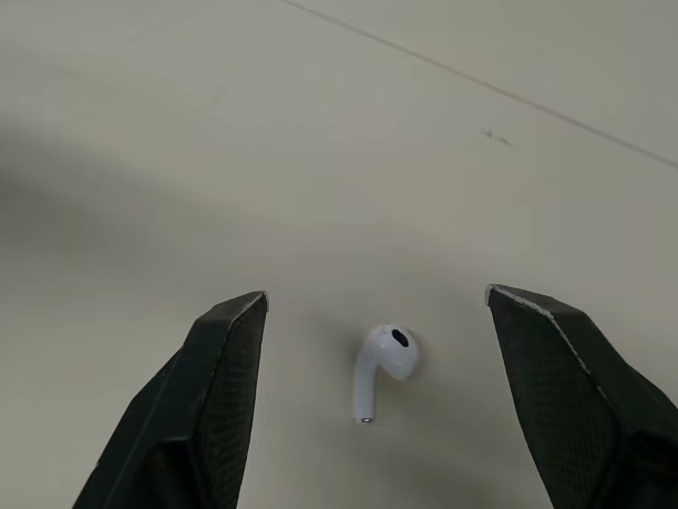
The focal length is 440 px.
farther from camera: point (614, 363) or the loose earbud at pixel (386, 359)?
the loose earbud at pixel (386, 359)
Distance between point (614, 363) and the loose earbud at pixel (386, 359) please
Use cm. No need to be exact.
~7 cm
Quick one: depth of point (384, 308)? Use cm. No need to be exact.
~14 cm
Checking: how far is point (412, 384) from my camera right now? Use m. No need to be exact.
~0.13 m
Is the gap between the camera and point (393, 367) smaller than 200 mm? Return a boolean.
true
